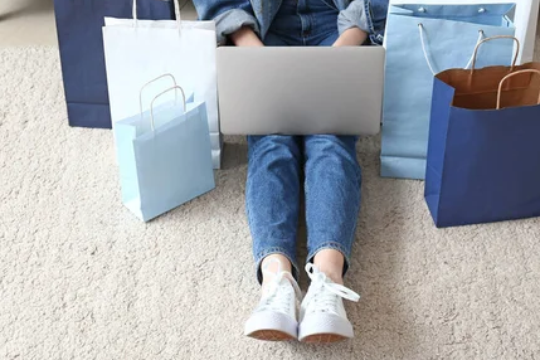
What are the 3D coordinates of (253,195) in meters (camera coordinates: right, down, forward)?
(-0.03, 0.03, 1.61)

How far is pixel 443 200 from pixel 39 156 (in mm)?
883

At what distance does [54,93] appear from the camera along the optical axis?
2.09 metres

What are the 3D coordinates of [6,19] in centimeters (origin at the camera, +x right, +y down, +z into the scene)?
(-75, -46, 243)

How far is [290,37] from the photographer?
6.13 feet

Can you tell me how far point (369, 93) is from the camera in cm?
165

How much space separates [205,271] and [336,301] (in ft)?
0.96

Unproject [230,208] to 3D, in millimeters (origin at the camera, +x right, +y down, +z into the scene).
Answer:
(-79, 58, 1734)

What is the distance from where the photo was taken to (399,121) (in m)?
1.73

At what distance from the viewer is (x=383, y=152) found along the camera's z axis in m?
1.78

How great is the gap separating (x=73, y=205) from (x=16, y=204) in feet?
0.38

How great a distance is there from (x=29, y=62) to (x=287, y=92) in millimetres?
864

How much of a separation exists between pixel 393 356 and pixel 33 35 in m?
1.44

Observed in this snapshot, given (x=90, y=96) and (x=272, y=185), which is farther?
(x=90, y=96)

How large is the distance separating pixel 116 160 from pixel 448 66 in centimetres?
74

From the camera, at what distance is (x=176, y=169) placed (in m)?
1.68

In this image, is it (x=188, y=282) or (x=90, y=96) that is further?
(x=90, y=96)

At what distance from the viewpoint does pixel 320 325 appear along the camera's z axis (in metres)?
1.34

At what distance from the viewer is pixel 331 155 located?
1656 mm

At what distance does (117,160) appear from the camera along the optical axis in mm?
1793

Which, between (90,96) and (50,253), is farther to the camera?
(90,96)
